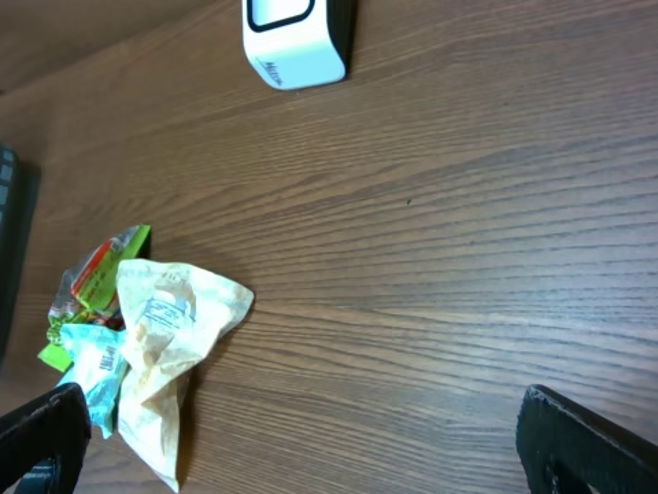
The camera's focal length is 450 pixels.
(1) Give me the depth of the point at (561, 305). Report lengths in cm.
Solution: 29.4 centimeters or so.
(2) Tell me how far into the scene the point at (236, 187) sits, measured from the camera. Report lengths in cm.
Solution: About 45.4 centimeters.
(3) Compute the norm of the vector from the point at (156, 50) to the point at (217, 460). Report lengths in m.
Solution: 0.513 meters or so.
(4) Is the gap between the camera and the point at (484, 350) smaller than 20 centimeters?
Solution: No.
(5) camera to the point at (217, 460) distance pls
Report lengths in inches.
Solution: Roughly 15.3 inches.
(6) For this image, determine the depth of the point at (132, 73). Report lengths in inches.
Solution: Approximately 23.7 inches.
